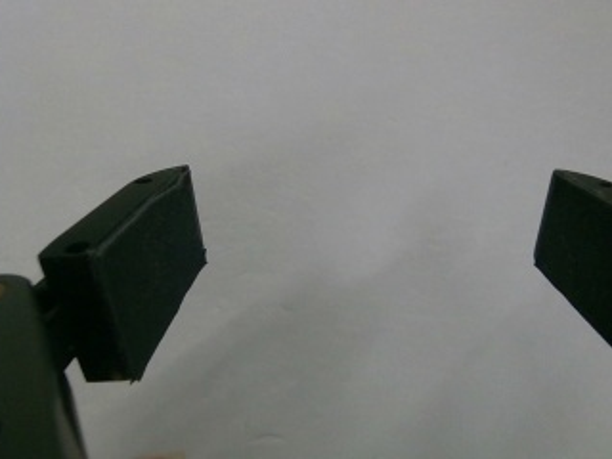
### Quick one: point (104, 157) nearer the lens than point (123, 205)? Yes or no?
No.

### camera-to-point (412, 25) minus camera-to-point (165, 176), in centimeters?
Close to 11.1cm.

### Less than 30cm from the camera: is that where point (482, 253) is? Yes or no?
Yes.

